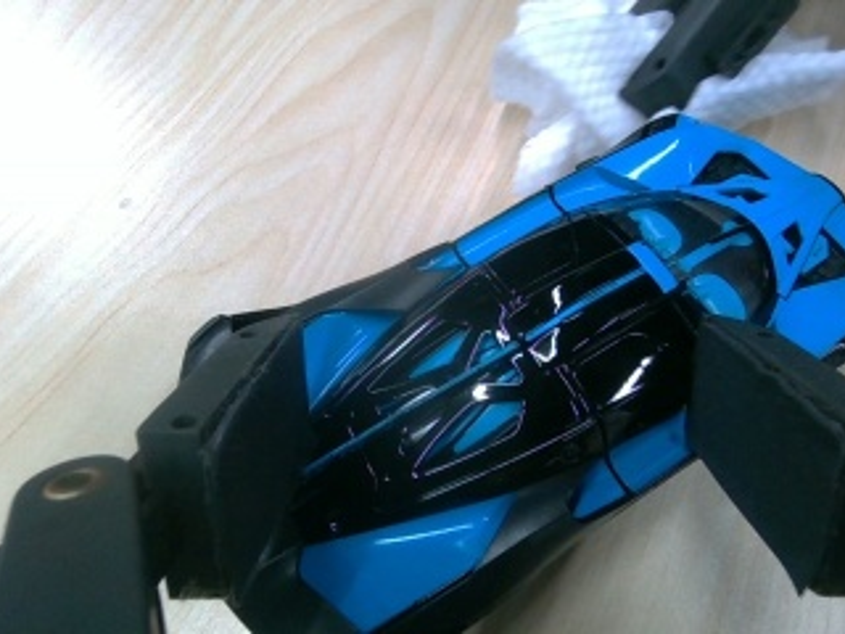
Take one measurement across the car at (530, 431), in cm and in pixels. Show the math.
True span ≈ 6.1 cm
Opposite edges: (445, 244), (578, 538)
Apparent span = √((578 − 445)² + (538 − 244)²) = 323 px
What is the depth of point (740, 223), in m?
0.12
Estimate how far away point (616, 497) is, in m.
0.10
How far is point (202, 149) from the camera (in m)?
0.16
